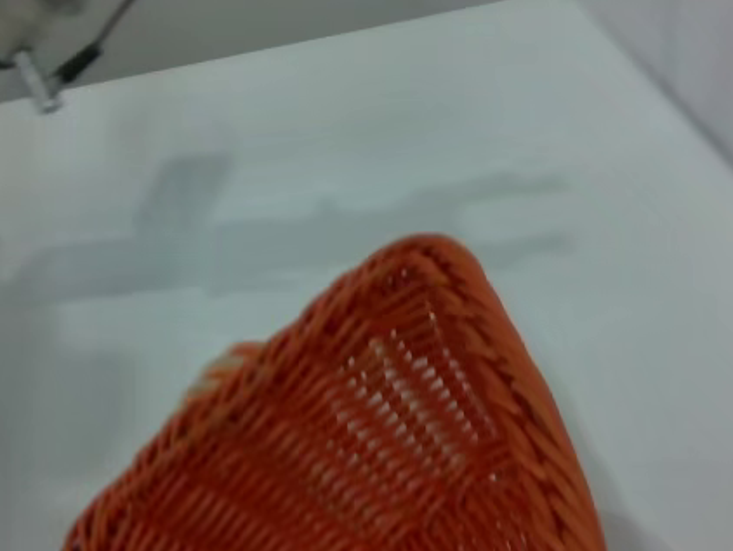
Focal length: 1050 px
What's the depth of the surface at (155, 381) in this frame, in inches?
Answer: 21.7 inches
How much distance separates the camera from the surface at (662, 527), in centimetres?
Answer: 42.2 centimetres
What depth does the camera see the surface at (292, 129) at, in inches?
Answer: 28.7 inches
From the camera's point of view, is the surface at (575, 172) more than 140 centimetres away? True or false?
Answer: false
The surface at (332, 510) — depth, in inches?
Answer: 17.1 inches
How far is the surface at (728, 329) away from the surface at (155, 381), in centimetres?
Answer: 29.0 centimetres
